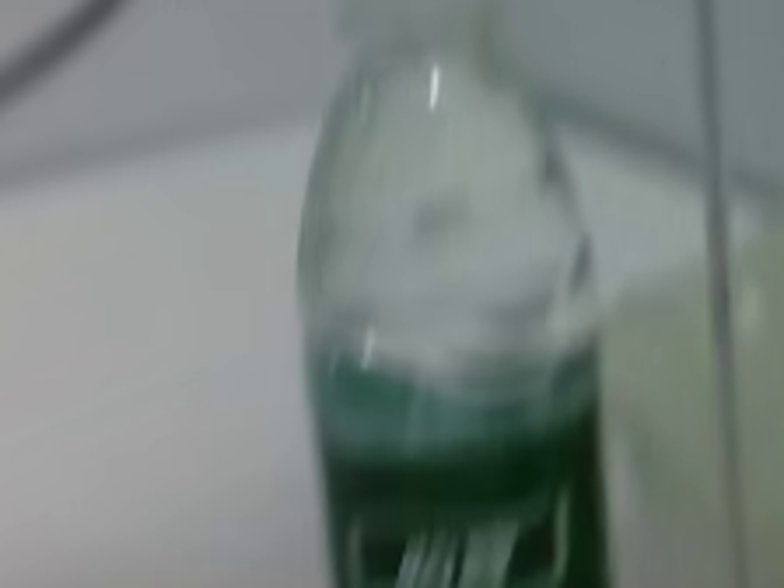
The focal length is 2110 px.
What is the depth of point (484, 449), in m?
0.402
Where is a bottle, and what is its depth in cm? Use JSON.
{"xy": [442, 239], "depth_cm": 39.9}
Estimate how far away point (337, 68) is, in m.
0.938
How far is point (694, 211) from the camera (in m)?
0.788
